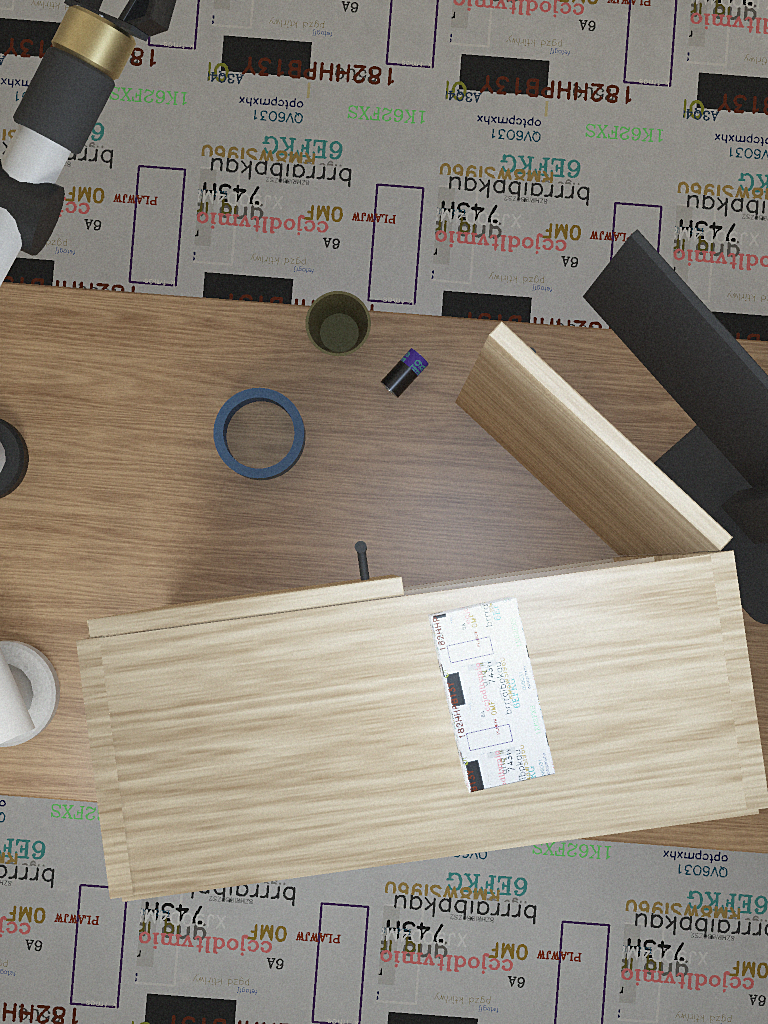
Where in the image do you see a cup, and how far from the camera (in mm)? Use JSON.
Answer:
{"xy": [338, 323], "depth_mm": 2041}

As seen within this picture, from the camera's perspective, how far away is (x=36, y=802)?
2.863m

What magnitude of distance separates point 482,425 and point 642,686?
0.629 m

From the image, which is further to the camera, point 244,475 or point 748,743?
point 244,475

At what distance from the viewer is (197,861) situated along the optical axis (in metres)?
1.434

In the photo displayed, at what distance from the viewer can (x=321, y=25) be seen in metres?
2.902

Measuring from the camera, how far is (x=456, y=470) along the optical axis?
2.041m

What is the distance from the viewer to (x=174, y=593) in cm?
203.5

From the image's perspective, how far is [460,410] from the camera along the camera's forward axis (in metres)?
2.043

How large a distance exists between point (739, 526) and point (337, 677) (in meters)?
0.732

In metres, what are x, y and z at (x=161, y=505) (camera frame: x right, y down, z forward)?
(-0.242, -0.007, 2.038)

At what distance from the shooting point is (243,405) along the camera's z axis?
6.675 feet

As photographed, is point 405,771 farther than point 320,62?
No

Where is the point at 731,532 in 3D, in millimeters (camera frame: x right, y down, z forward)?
(377, 22, 2031)

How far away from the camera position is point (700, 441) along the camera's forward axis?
203.4 centimetres

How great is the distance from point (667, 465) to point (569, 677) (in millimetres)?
641

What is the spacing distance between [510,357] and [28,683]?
2.515 feet
